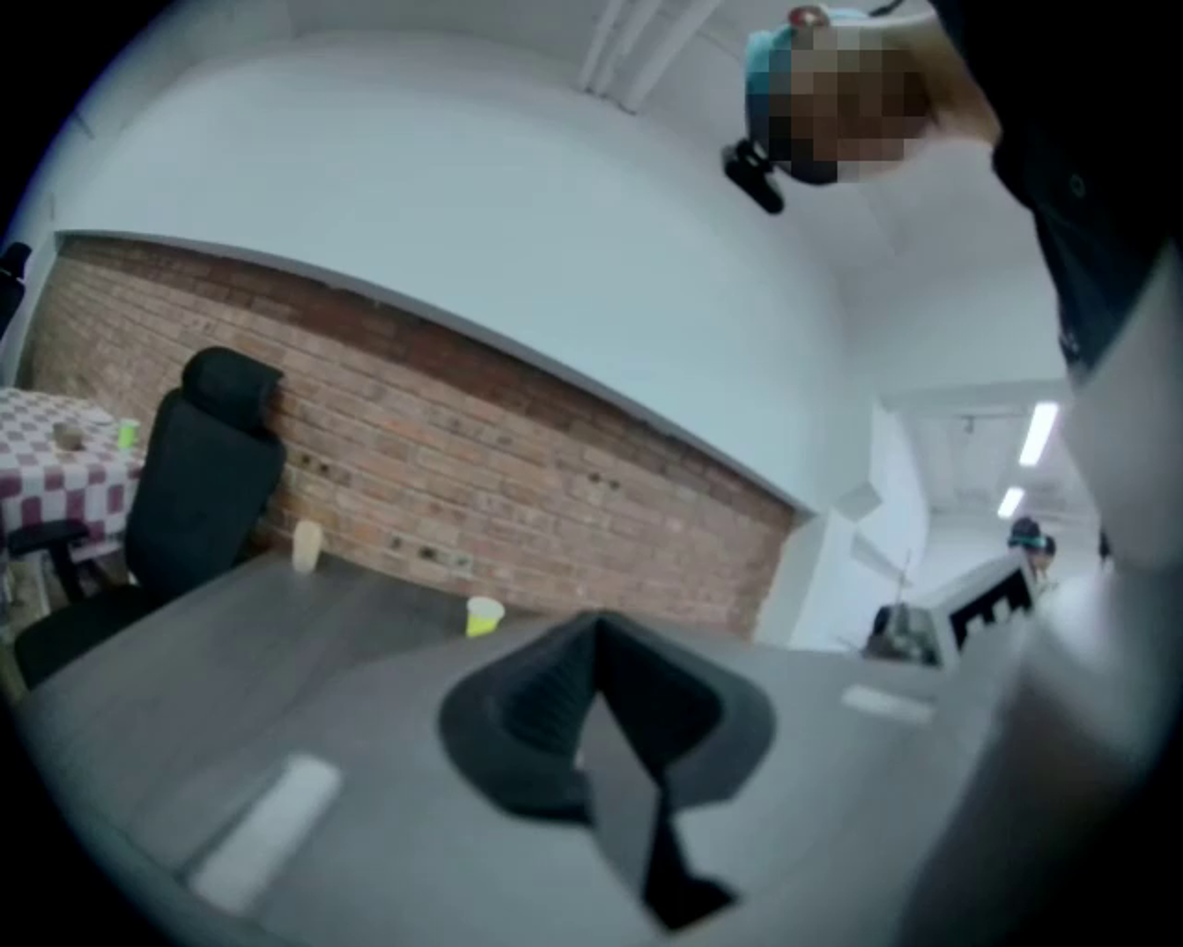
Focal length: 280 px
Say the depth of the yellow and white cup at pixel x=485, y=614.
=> Depth: 51.0 cm.
